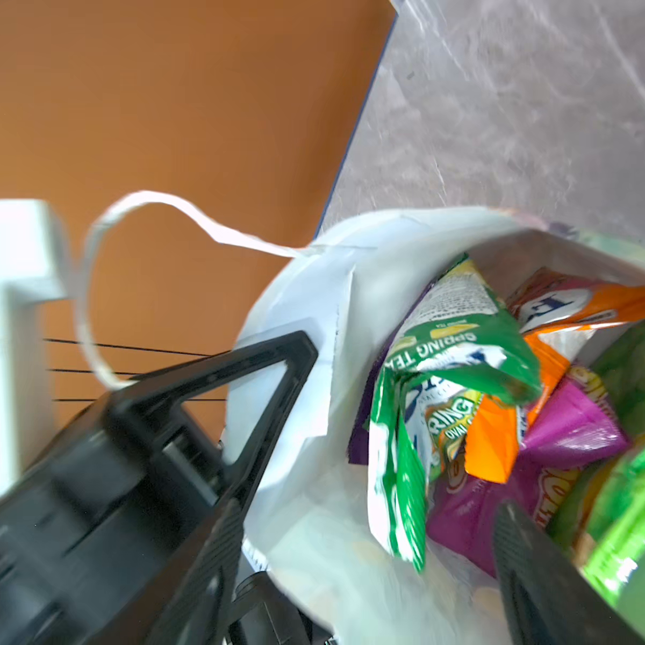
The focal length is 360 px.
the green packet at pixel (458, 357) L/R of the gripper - Right.
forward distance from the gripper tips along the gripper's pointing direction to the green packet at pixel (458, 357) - 6.3 centimeters.
